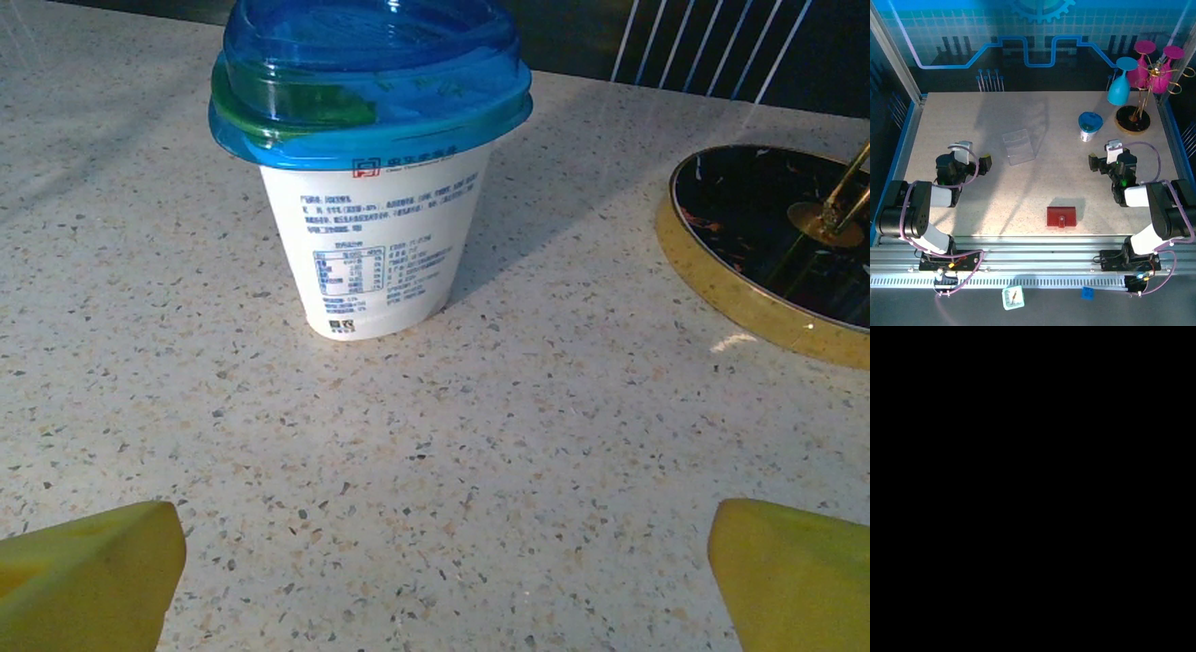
1. What lateral correction lines the TCP up with the blue-lidded cup located at 368,191 in meters? Number only. Positive means right.
-0.022
2. Ignoring left-right and up-down, how far ahead of the fingers along the gripper's pointing direction is the blue-lidded cup located at 368,191 in meters? Number only.
0.089
3. How much should the hand move up or down, in its own frame, to line up with the blue-lidded cup located at 368,191 in meters? Number only. Positive means down.
-0.040
